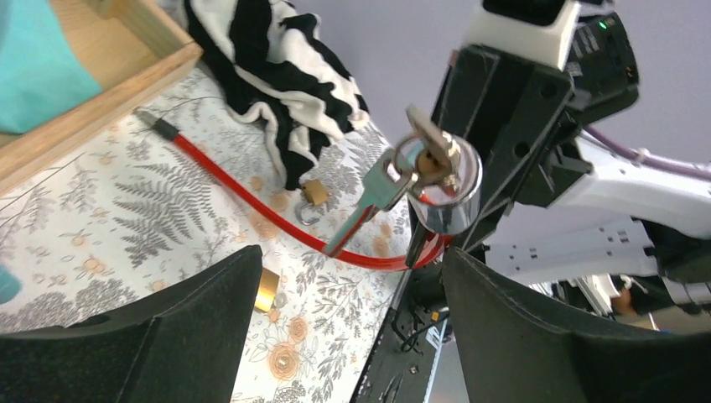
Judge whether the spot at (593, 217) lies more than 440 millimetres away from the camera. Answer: Yes
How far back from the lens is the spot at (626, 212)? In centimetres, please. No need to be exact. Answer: Depth: 35 centimetres.
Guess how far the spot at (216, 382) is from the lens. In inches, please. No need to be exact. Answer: Roughly 4 inches from the viewpoint.
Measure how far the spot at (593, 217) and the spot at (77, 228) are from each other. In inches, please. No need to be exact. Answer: I get 35 inches.
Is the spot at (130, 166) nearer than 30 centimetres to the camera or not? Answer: No
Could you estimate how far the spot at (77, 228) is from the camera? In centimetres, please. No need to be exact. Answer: Its depth is about 33 centimetres.
